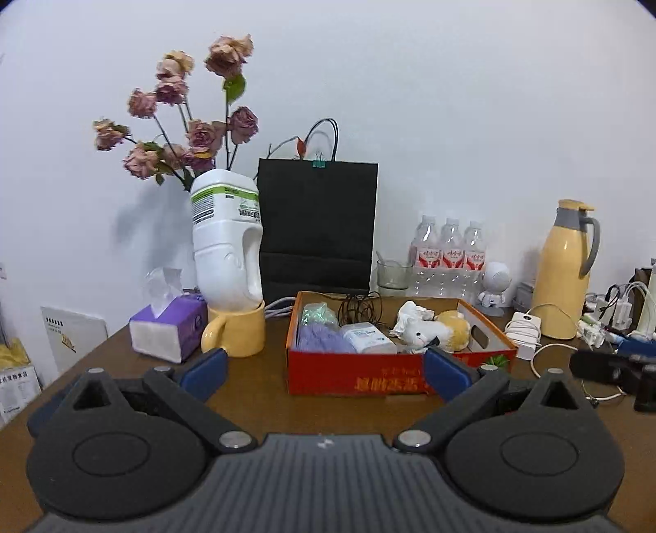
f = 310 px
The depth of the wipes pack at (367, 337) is 46.5 cm.
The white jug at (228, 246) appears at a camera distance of 42.2 cm.
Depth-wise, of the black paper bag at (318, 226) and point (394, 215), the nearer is the black paper bag at (318, 226).
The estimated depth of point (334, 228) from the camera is 62.1 cm.
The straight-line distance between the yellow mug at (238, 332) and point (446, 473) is 43.5 cm.
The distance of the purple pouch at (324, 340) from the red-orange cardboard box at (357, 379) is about 11.8 cm.
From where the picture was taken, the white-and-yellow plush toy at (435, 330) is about 49.6 cm away.
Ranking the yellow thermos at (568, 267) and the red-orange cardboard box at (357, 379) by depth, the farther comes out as the yellow thermos.
